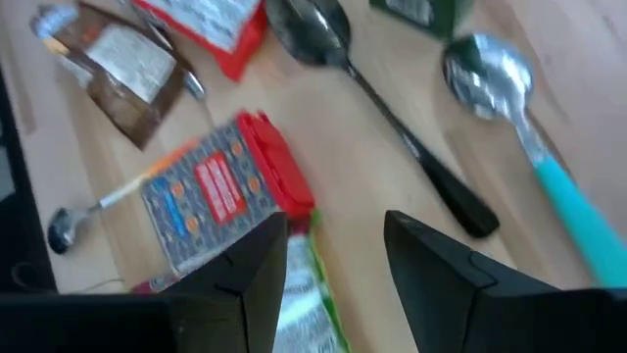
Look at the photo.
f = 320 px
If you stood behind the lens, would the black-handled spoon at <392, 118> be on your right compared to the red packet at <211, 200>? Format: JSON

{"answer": "yes"}

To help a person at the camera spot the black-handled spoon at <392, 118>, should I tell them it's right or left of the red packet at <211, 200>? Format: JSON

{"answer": "right"}

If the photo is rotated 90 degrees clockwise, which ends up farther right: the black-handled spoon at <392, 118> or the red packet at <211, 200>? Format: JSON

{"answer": "the black-handled spoon"}

